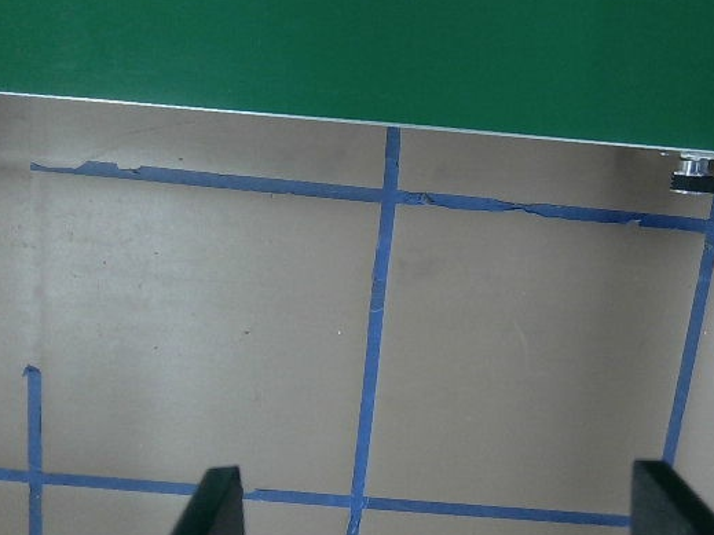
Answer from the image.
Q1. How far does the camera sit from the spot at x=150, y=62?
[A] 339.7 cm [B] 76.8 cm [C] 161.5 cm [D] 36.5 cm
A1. [D]

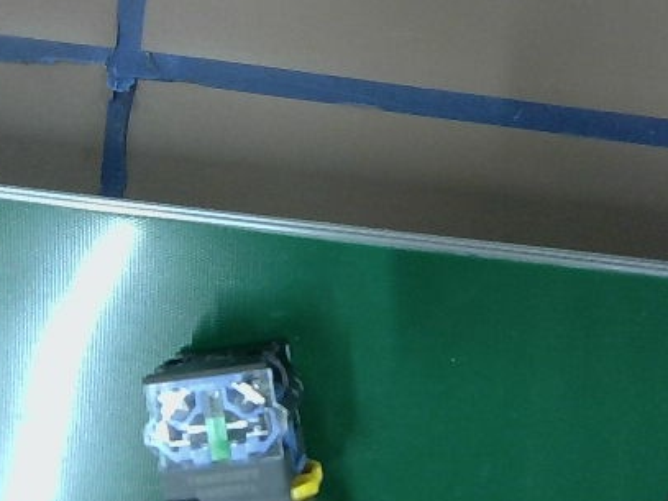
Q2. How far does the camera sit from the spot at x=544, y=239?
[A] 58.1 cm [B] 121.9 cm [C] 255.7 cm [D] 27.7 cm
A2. [D]

